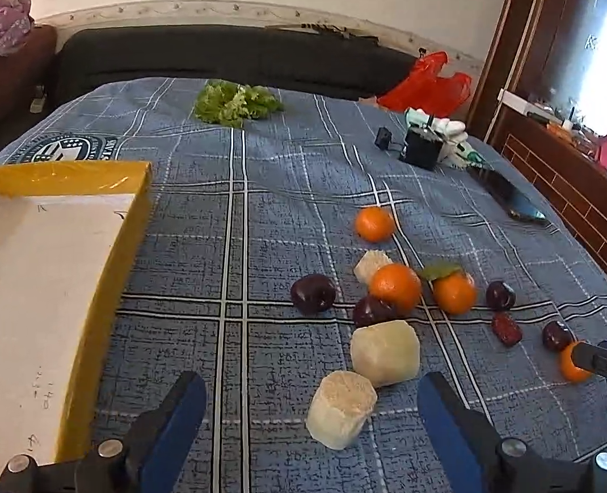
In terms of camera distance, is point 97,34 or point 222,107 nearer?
point 222,107

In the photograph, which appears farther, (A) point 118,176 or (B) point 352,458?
(A) point 118,176

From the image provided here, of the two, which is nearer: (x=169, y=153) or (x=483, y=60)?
(x=169, y=153)

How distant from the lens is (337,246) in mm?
301

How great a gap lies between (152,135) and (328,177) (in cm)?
24.1

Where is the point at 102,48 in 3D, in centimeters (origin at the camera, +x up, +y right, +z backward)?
(91.9, -89.9, -119.8)

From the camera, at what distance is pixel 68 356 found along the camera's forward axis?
16.3 cm

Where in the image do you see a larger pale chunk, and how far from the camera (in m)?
(385, 353), 0.179 m

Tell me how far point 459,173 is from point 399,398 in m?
0.442

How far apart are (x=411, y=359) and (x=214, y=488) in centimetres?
12.6

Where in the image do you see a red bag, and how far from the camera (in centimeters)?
(428,83), 110.2 centimeters

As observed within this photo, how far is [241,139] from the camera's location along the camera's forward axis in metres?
0.422

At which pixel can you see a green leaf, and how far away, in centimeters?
(440,272), 25.2 centimeters

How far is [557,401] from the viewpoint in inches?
7.60

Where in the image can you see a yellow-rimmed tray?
(127, 242)

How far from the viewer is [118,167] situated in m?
0.276

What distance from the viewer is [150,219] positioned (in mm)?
281

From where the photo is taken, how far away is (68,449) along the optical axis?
98 millimetres

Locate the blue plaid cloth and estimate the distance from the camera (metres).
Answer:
(257, 219), 0.309 metres

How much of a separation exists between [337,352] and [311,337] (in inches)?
0.75

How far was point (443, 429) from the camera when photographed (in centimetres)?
8.2

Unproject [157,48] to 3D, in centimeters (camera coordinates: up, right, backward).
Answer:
(88.5, -63.4, -126.2)
